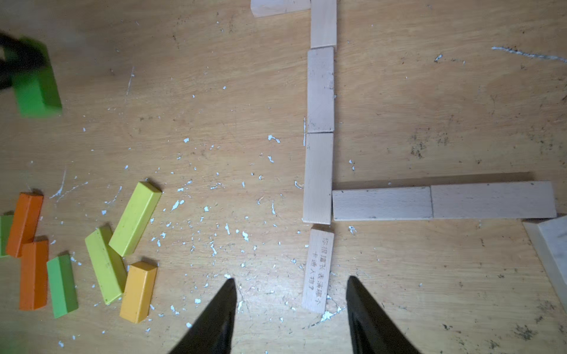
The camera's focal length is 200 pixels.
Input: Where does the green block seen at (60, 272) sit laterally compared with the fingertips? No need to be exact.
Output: left 0.32 metres
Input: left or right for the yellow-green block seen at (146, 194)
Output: left
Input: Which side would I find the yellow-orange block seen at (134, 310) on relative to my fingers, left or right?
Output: left
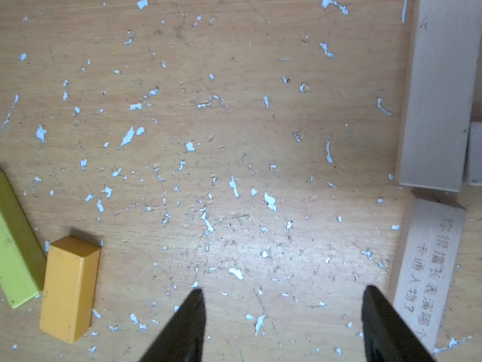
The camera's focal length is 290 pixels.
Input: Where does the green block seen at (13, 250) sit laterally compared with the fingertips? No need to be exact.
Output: left 0.19 metres
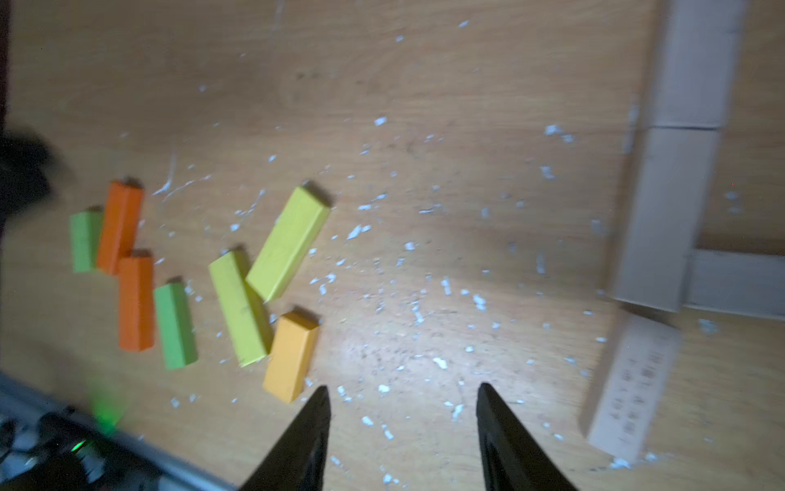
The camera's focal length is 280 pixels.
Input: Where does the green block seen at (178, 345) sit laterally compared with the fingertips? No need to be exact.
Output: left 0.20 metres
